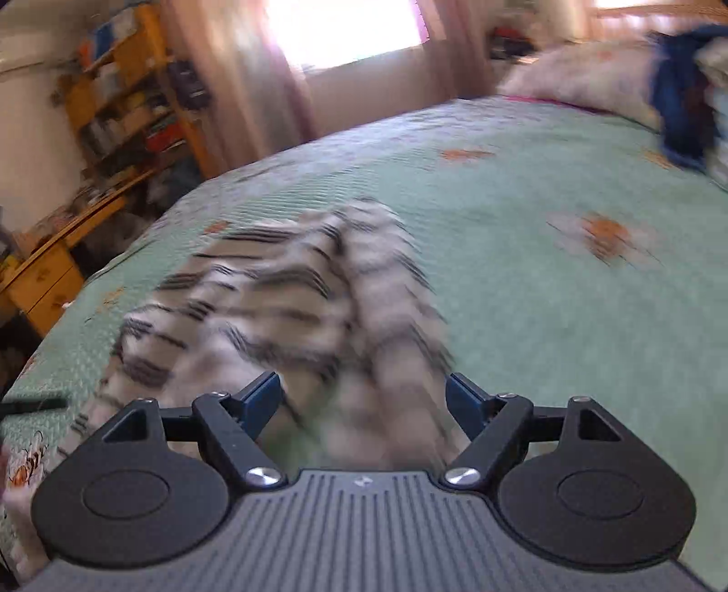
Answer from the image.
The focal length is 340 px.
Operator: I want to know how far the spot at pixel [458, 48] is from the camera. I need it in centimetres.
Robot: 184.9 centimetres
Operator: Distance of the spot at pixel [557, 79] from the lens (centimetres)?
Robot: 89.3 centimetres
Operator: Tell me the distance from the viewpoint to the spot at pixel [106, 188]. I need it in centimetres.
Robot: 178.7 centimetres
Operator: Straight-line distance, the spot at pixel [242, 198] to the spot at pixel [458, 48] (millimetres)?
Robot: 2028 millimetres
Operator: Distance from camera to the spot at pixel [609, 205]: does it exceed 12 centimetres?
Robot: yes
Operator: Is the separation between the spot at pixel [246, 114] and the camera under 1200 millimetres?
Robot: no
